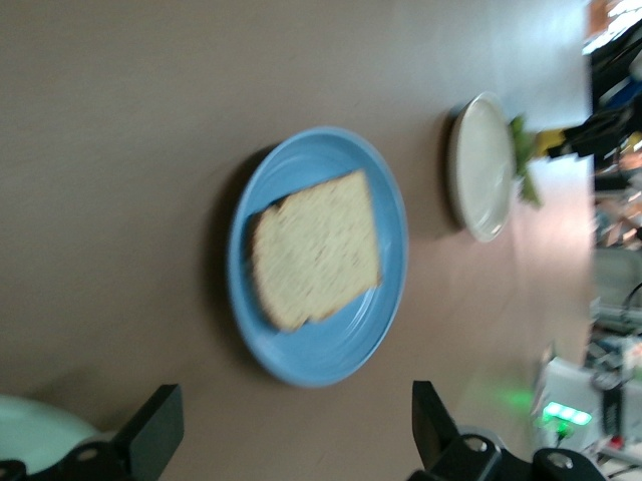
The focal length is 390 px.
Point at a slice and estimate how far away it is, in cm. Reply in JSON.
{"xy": [315, 251], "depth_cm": 29.4}
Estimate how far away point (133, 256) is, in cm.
22.6
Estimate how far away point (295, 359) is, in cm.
30.4
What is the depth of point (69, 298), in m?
0.203
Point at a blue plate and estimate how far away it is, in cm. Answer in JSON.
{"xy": [317, 355], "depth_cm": 32.4}
